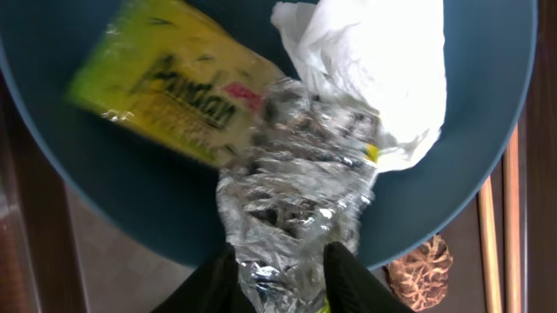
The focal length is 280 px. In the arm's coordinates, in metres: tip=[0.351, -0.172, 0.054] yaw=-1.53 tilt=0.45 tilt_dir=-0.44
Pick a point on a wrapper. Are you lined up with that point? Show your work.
Wrapper: pixel (294, 188)
Spot straight below the gripper: (277, 256)
Gap right in the picture ≈ 0.008 m
Gap up in the picture ≈ 0.022 m
Picture right, in the arm's axes = (cos(yaw), sin(yaw)) = (cos(-1.53), sin(-1.53)) = (0.041, -0.999)
Picture up, in the arm's axes = (-sin(yaw), cos(yaw)) = (0.999, 0.041)
Move = gap right × picture right + gap up × picture up = 0.008 × (0.041, -0.999) + 0.022 × (0.999, 0.041) = (0.022, -0.007) m
Goal = tip + move = (0.351, -0.172) + (0.022, -0.007) = (0.373, -0.179) m
Length of the move = √(0.022² + (-0.007)²) = 0.023 m
Lined up (within 0.02 m)? 0.023 ≥ 0.02, so no
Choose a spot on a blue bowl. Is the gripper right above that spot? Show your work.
Blue bowl: pixel (145, 188)
Spot straight below the gripper: (277, 256)
Gap right in the picture ≈ -0.048 m
Gap up in the picture ≈ 0.020 m
Picture right, in the arm's axes = (cos(yaw), sin(yaw)) = (cos(-1.53), sin(-1.53)) = (0.041, -0.999)
Picture up, in the arm's axes = (-sin(yaw), cos(yaw)) = (0.999, 0.041)
Move = gap right × picture right + gap up × picture up = -0.048 × (0.041, -0.999) + 0.020 × (0.999, 0.041) = (0.018, 0.049) m
Goal = tip + move = (0.351, -0.172) + (0.018, 0.049) = (0.369, -0.123) m
Length of the move = √(0.018² + 0.049²) = 0.052 m
Lined up (within 0.02 m)? 0.052 ≥ 0.02, so no
